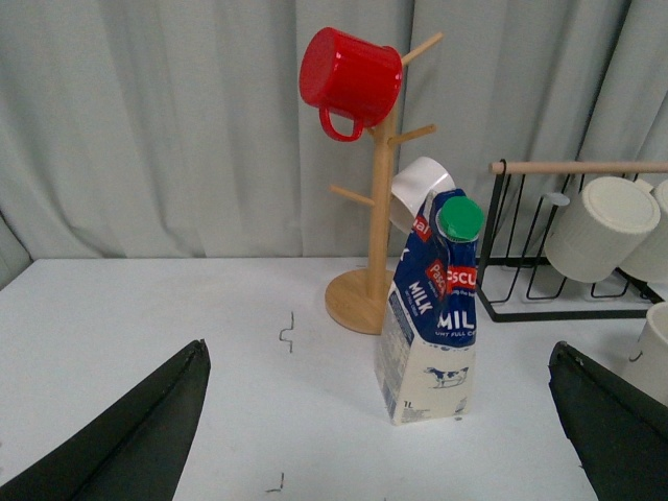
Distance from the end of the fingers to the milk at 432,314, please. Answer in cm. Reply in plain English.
The milk at 432,314 sits 22.4 centimeters from the gripper's fingertips.
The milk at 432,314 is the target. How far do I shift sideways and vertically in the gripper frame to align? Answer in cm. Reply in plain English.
To line the gripper up with the milk at 432,314 in its own frame, it should move 6.6 centimeters to the right and 12.6 centimeters down.
